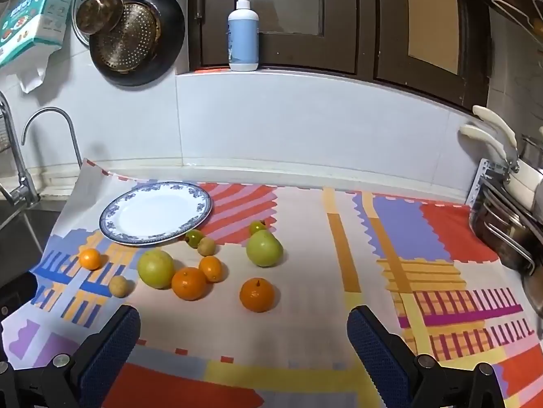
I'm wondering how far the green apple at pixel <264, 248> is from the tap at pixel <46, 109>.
I'd say 508 mm.
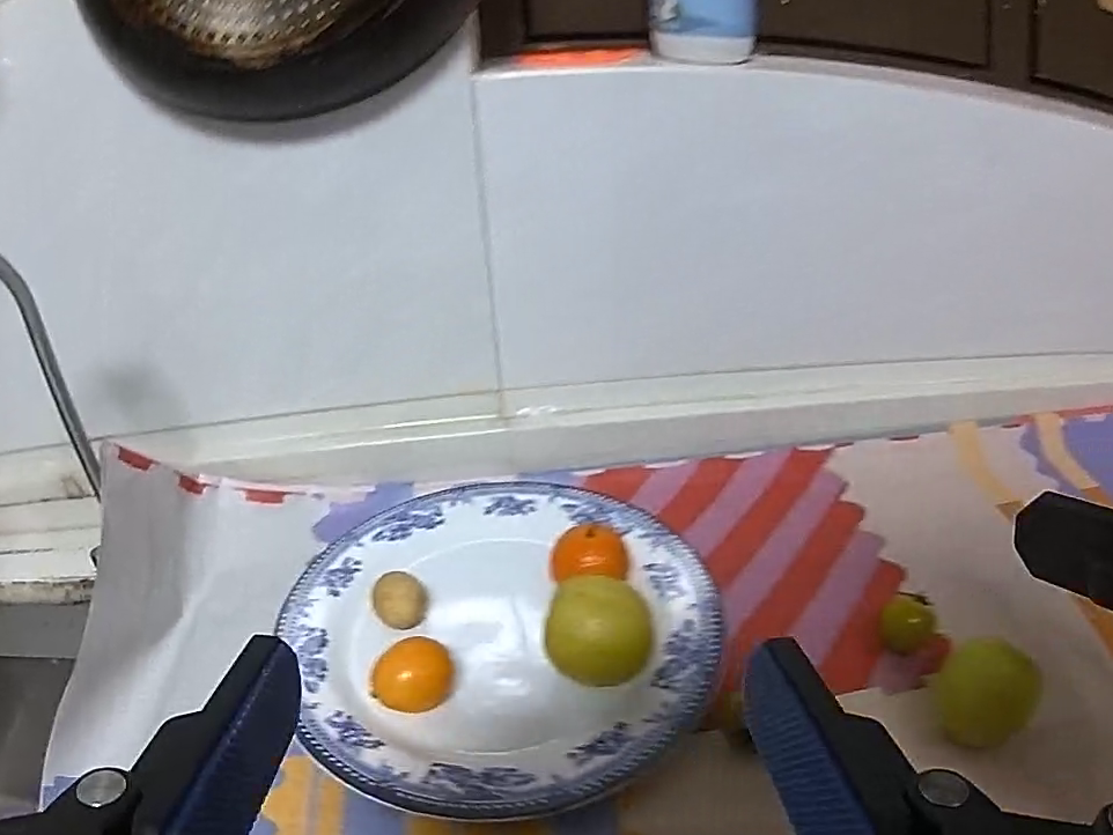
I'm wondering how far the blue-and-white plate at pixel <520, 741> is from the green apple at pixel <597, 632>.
I'd say 58 mm.
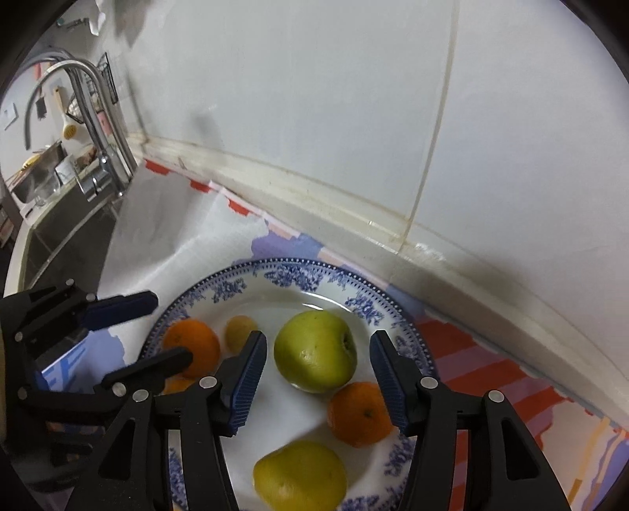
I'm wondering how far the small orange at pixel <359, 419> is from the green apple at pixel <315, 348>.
I'd say 45 mm.
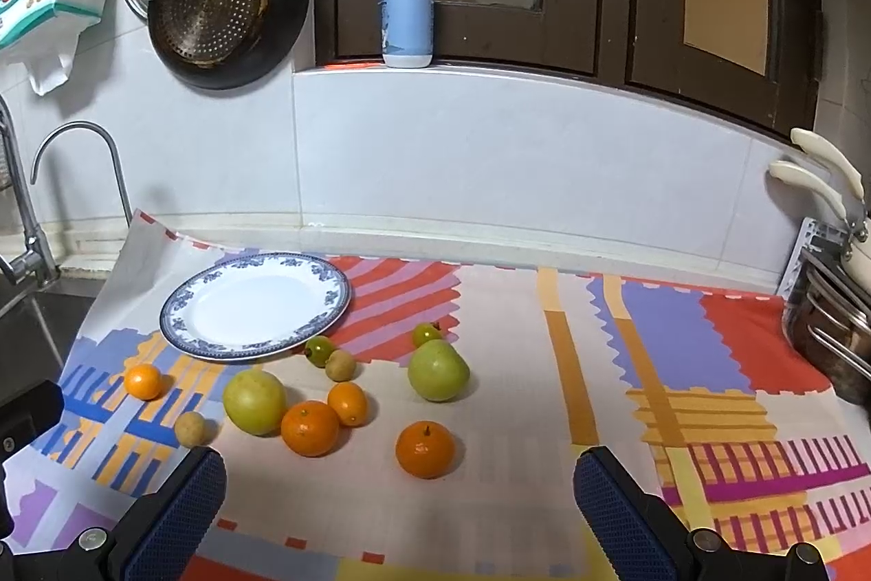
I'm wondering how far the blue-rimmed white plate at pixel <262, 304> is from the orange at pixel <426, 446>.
I'd say 277 mm.
